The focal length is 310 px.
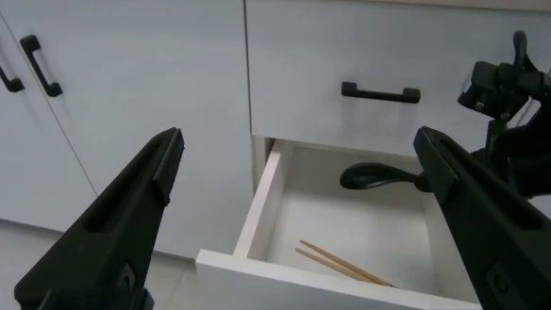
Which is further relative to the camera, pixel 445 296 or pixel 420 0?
pixel 445 296

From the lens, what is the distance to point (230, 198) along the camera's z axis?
61.7 centimetres

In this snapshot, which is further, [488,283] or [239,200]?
[239,200]

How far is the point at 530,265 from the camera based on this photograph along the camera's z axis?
0.228ft

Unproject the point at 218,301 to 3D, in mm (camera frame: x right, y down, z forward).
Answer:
(-74, 191, 398)

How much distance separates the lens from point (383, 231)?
583mm

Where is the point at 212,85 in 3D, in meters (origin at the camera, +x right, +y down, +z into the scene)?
(-0.096, -0.105, 0.473)

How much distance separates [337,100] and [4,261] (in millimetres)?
1036

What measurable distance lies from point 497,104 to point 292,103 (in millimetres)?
263

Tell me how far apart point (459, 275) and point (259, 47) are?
43.5 centimetres

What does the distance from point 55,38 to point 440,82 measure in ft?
1.854

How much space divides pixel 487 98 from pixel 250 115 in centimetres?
32.1

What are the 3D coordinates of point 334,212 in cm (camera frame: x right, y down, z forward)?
(11.5, 11.4, 61.1)

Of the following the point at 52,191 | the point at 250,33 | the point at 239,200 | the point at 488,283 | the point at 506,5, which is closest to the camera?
the point at 488,283

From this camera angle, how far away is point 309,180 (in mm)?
666

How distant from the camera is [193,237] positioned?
0.725m

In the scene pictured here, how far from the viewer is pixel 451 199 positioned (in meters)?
0.106

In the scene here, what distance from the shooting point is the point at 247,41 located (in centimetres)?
42.8

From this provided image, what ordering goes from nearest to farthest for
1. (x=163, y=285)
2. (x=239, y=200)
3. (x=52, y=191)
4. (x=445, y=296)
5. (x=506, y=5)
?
1. (x=506, y=5)
2. (x=445, y=296)
3. (x=239, y=200)
4. (x=52, y=191)
5. (x=163, y=285)

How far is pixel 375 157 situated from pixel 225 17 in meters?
0.453

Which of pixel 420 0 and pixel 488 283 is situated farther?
pixel 420 0

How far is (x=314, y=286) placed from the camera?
1.073 ft

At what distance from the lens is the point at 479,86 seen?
0.854 ft
